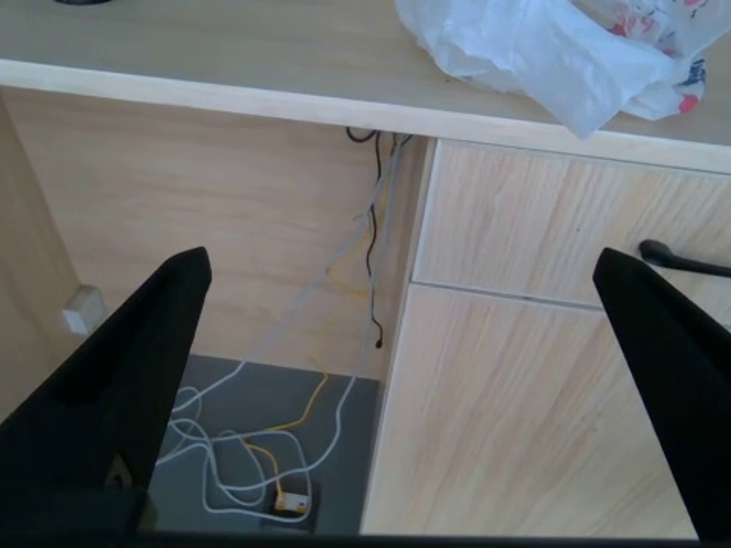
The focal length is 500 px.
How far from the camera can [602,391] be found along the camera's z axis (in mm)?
423

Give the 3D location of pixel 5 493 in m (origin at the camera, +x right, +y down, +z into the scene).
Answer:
(-0.045, 0.027, 0.061)

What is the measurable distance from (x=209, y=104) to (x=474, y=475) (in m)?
0.469

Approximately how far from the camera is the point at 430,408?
47.4cm

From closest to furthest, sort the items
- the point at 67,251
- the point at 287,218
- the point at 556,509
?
the point at 556,509
the point at 287,218
the point at 67,251

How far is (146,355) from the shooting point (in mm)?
88

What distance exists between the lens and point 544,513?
599 millimetres

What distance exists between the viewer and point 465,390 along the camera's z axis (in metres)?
0.448

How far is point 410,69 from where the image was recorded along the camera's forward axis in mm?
315

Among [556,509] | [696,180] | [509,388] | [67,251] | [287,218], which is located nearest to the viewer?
[696,180]

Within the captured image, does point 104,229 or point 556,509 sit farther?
point 104,229

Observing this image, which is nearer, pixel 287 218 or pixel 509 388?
pixel 509 388

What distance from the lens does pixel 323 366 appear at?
1.211m

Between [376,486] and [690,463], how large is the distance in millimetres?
572

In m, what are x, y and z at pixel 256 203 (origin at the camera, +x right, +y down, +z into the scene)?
(-0.201, -0.130, 0.925)

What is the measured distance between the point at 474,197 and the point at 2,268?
3.067ft

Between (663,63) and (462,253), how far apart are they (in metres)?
0.156

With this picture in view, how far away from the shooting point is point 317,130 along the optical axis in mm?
817

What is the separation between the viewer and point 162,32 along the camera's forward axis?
0.333 metres

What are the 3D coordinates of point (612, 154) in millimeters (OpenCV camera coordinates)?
(140, -68, 281)

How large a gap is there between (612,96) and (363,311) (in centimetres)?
83.9

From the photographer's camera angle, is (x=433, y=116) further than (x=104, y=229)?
No

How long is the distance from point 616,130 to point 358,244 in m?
0.684
